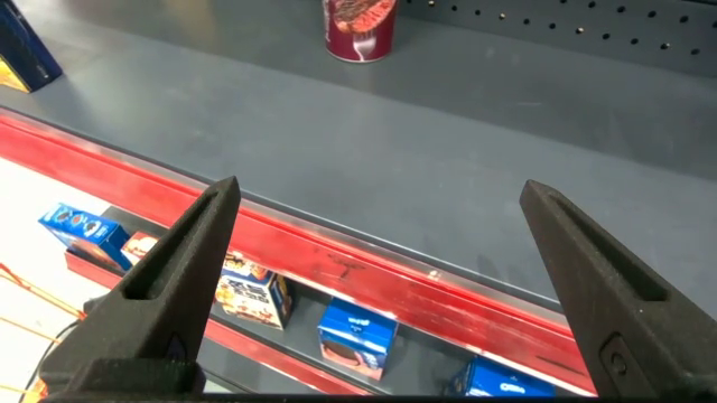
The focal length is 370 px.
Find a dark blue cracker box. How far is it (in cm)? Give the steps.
Position in the image: (356, 334)
Endpoints: (319, 323), (388, 351)
Apparent size = √((388 - 319)² + (351 - 323)²) = 74 px
True size ≈ 10.1 cm
Depth = focal length × true size / apparent size = 370 × 10.1 / 74 = 50.5 cm
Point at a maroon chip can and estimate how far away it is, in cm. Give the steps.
Position in the image: (360, 20)
Endpoints: (325, 31), (392, 31)
Apparent size = 392 - 325 = 67 px
True size ≈ 6.7 cm
Depth = focal length × true size / apparent size = 370 × 6.7 / 67 = 37.0 cm
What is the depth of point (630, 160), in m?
0.301
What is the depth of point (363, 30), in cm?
34.9
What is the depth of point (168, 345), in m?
0.075
